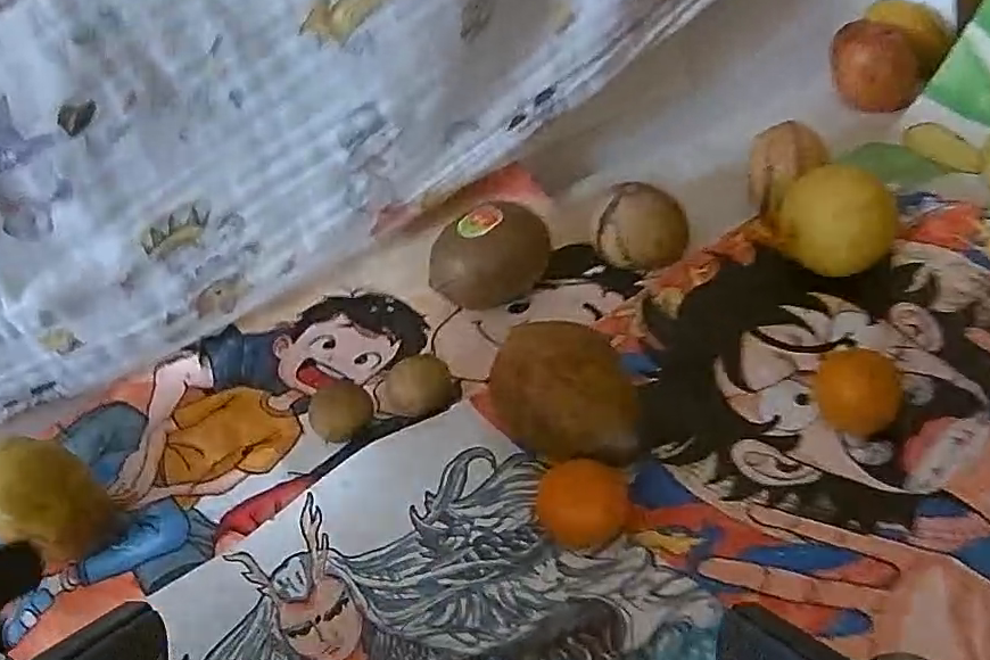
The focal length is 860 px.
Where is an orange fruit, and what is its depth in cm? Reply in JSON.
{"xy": [579, 506], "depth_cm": 30.2}
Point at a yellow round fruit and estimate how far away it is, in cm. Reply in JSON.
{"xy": [839, 214], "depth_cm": 36.5}
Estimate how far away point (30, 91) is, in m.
0.322
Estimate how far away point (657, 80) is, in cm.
50.2
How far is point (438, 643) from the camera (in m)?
0.293
